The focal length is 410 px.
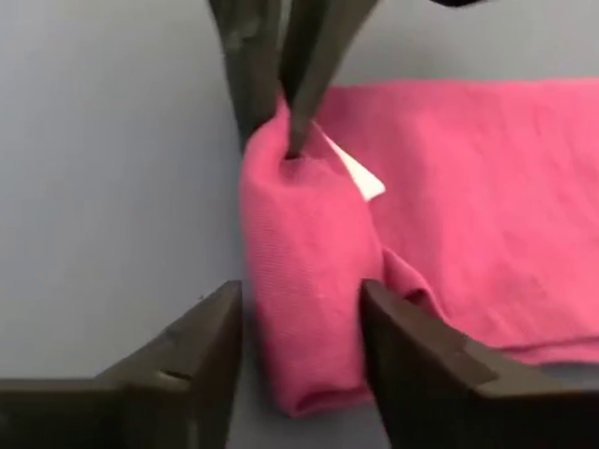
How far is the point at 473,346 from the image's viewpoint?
0.073 meters

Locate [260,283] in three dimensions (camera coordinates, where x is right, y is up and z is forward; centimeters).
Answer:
(-1.1, -1.7, 11.5)

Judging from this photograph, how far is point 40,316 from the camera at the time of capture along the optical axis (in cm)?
10.9

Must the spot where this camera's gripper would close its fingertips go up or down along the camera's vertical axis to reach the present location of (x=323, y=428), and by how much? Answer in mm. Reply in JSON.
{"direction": "down", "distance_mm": 37}

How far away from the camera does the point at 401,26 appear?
0.199 metres

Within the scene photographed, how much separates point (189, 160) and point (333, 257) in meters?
0.066

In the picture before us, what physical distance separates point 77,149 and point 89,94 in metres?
0.028

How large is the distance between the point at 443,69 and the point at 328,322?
0.137 m

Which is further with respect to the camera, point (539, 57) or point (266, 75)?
point (539, 57)

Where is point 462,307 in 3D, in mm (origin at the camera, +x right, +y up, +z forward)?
(53, -27, 137)

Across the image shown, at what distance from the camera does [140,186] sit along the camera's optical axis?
0.448 ft

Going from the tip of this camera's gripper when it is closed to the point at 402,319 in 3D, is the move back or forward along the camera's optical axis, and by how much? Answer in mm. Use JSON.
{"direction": "back", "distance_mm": 27}

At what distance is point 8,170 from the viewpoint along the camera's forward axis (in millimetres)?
132

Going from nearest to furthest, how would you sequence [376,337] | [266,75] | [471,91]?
[376,337]
[266,75]
[471,91]

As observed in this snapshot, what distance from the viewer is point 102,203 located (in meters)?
0.131

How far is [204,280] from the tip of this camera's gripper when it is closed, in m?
0.033

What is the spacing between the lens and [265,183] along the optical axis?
0.405ft

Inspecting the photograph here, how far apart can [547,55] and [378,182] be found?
118 millimetres

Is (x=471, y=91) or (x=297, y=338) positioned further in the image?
(x=471, y=91)

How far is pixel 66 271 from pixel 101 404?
10.0 centimetres

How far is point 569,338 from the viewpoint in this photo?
0.136 m

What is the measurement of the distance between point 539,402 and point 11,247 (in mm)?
137

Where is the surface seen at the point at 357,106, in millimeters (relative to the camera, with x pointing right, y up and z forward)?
(24, 50, 174)

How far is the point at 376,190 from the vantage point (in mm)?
155

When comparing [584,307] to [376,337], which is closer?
[376,337]

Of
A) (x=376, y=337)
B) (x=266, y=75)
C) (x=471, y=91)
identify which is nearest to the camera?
(x=376, y=337)

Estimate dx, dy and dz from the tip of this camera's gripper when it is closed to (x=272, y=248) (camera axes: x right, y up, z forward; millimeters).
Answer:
(-9, 12, 6)
